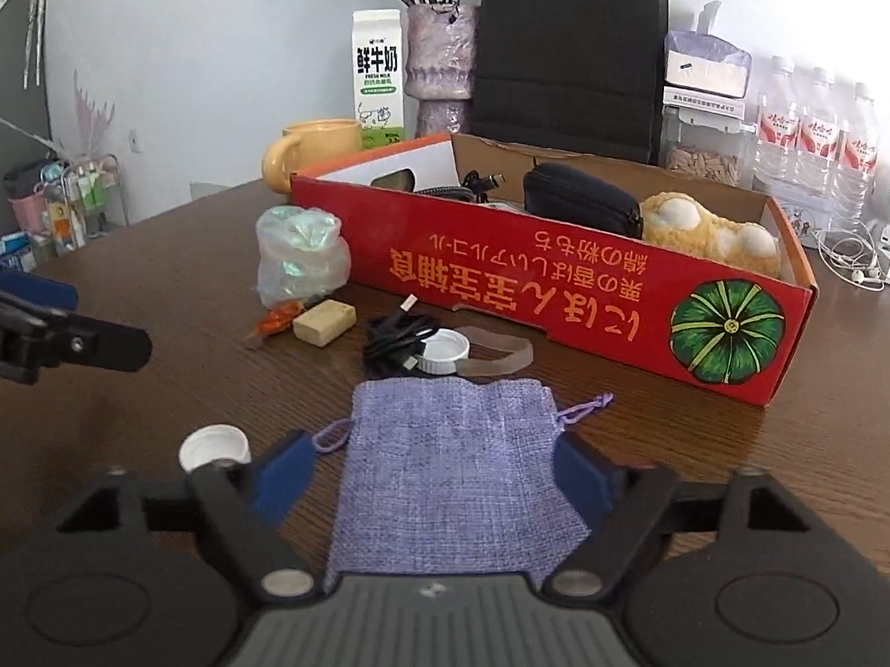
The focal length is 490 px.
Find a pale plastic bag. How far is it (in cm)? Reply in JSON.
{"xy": [306, 259], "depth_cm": 27.2}
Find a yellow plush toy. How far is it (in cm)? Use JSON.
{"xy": [677, 223], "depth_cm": 25.3}
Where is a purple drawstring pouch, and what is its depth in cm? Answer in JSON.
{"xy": [446, 482], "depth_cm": 17.8}
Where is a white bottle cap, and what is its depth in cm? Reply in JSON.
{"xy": [215, 444], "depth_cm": 19.0}
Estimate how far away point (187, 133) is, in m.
1.210
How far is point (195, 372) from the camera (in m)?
0.244
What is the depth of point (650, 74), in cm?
49.5
